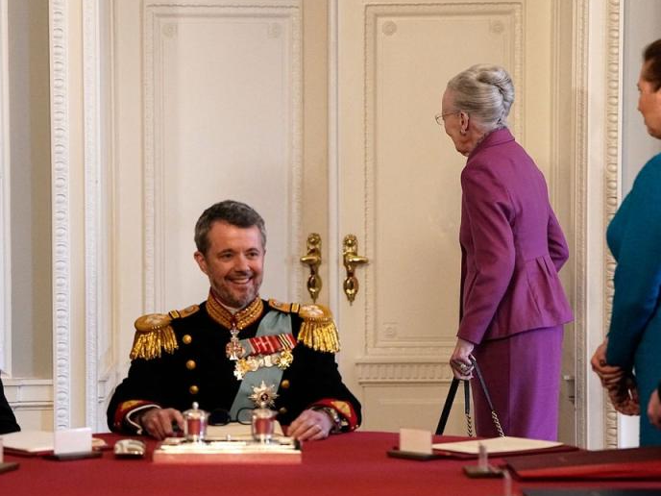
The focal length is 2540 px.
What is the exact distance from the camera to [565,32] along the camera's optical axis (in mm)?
11472

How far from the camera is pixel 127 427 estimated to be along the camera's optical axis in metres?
6.91

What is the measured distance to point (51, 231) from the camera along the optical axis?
10.5m

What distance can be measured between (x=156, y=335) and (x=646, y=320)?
4.67 feet

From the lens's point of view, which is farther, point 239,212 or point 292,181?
point 292,181

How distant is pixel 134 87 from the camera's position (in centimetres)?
1240

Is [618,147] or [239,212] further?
[618,147]

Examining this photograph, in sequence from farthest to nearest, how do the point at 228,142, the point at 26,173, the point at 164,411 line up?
the point at 228,142 → the point at 26,173 → the point at 164,411

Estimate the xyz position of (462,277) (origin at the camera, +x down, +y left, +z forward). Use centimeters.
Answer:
(11, -50, 970)

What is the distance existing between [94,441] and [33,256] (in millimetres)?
4257

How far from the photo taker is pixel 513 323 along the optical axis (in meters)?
9.17

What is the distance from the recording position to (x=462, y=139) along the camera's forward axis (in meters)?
9.64

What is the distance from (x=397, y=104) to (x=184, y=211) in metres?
1.17

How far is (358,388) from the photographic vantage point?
12.5m

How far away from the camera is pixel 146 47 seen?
12.4 metres

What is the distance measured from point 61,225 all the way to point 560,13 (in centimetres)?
266

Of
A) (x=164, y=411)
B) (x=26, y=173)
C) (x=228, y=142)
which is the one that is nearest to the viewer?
(x=164, y=411)

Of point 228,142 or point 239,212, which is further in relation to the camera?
point 228,142

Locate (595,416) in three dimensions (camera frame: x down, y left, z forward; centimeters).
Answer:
(72, -113, 1080)

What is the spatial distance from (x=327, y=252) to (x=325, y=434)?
5852mm

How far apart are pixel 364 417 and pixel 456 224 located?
3.44 feet

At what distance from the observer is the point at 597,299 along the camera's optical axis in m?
10.8

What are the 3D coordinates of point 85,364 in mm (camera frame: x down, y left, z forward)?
(489, 1024, 10599)
